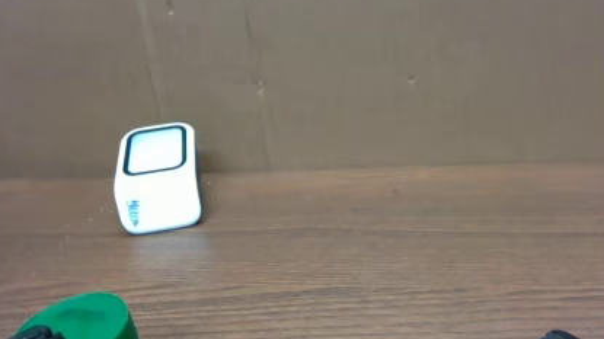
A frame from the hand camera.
The spot at pixel (306, 169) has a depth from the camera of 65 centimeters.
Of the two, the spot at pixel (197, 76) and the spot at pixel (64, 176), the one nearest the camera is the spot at pixel (197, 76).
The camera depth at the spot at pixel (34, 140) is 72 centimeters.
From where the picture was taken, the spot at pixel (15, 18) is about 64 centimeters away.
